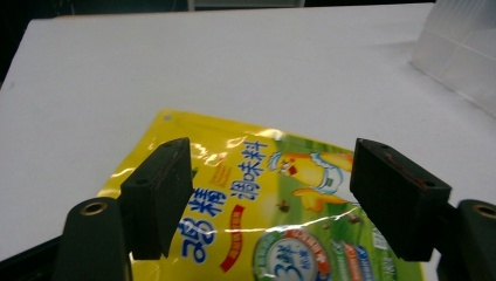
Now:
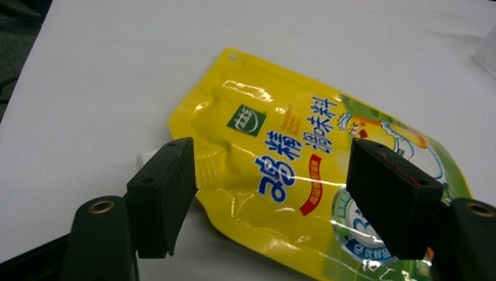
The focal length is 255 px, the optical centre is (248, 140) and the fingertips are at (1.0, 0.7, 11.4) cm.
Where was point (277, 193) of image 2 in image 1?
[198, 253]
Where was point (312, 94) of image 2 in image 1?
[244, 139]
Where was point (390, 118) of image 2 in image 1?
[324, 146]
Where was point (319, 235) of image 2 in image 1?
out of view
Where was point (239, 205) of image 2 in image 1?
[162, 273]
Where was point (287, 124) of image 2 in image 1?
[216, 177]
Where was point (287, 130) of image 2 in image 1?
[215, 183]
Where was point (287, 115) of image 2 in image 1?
[218, 166]
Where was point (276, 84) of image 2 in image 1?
[209, 137]
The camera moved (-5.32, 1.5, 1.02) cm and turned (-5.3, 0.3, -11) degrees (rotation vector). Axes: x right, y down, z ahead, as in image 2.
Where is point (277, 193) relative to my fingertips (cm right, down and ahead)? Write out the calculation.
Match in image 1: (198, 253)
Lens distortion: small
Without the rotation = (198, 253) rotated by (5.3, -0.3, 11) degrees = (181, 215)
Shift in x = 181 - 277 = -96 px
Pixels from centre = 181 - 248 = -67 px
Depth = (focal length * move right - pixels from centre * move ahead) / shift = (255 * (-5.32) - (-67) * 1.02) / (-96) = (-1356.6 - (-68.34)) / (-96) = -1288.26 / (-96) = 13.4 cm
Right of the camera = (x - centre x) * depth / focal length = (277 - 248) * 13.4 / 255 = 1.5 cm
Down from the camera = (y - centre y) * depth / focal length = (193 - 140) * 13.4 / 255 = 2.8 cm
Offset = (right, down, depth) - fingertips = (1.5, 2.8, 13.4) - (1.0, 0.7, 11.4) = (0.5, 2.1, 2.0) cm
Is that point where the fingertips would close? no
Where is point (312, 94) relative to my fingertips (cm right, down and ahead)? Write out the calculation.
Match in image 1: (244, 139)
Lens distortion: small
Without the rotation = (244, 139) rotated by (5.3, -0.3, 11) degrees = (245, 115)
Shift in x = 245 - 312 = -67 px
Pixels from centre = 245 - 248 = -3 px
Depth = (focal length * move right - pixels from centre * move ahead) / shift = (255 * (-5.32) - (-3) * 1.02) / (-67) = (-1356.6 - (-3.06)) / (-67) = -1353.54 / (-67) = 20.2 cm
Right of the camera = (x - centre x) * depth / focal length = (312 - 248) * 20.2 / 255 = 5.1 cm
Down from the camera = (y - centre y) * depth / focal length = (94 - 140) * 20.2 / 255 = -3.6 cm
Offset = (right, down, depth) - fingertips = (5.1, -3.6, 20.2) - (1.0, 0.7, 11.4) = (4.1, -4.3, 8.8) cm
Is that point where the fingertips would close? no
